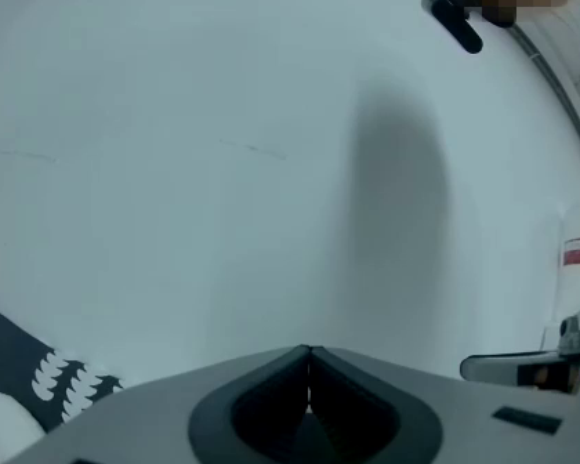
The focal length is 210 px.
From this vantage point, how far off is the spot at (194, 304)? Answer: The camera is 0.257 m from the spot at (194, 304).
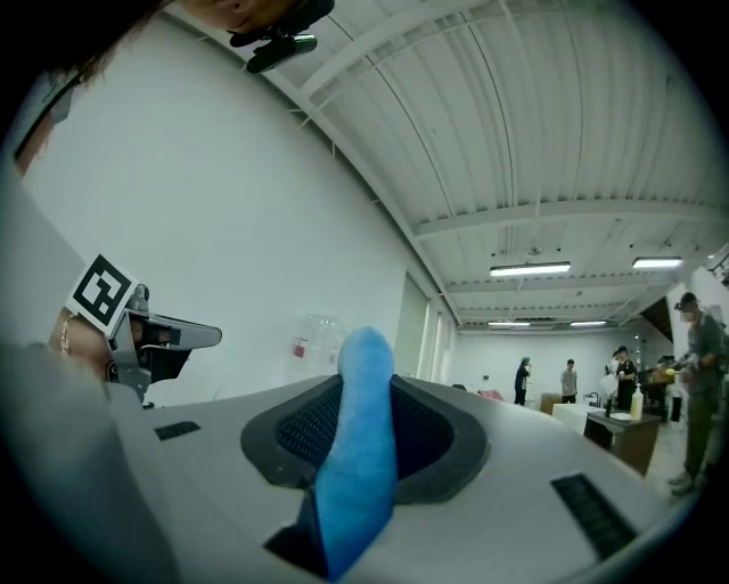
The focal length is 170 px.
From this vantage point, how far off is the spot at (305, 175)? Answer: The camera is 1.096 m from the spot at (305, 175).
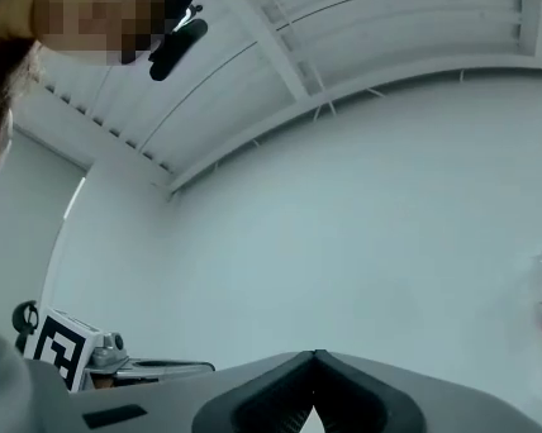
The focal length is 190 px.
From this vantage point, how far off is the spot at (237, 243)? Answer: The camera is 1.300 m from the spot at (237, 243).
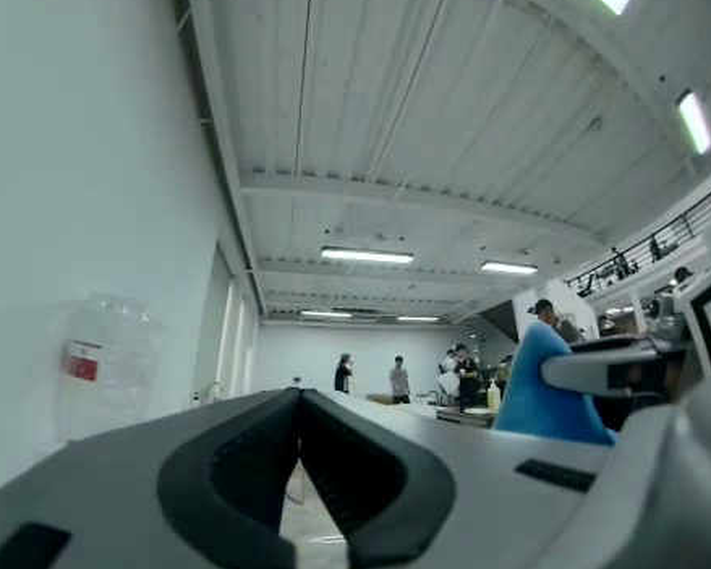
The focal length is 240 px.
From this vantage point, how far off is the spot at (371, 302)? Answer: The camera is 4.897 m from the spot at (371, 302).
